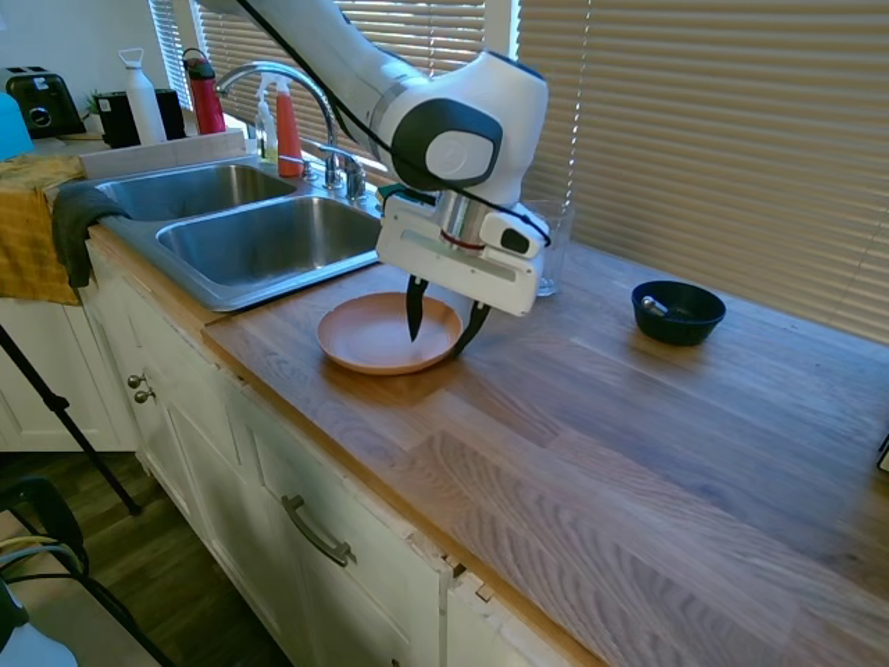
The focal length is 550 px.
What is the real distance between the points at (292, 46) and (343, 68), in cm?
5.4
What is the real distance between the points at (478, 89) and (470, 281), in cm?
21.1
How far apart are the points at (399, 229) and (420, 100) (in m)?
0.187
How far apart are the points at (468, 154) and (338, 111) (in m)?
0.158
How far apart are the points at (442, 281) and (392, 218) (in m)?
0.092
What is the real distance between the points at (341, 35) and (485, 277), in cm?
27.8
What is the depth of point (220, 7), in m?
0.369
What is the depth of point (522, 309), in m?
0.618
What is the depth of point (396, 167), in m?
0.484
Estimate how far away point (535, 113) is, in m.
0.516
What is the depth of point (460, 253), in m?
0.618
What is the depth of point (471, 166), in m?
0.497
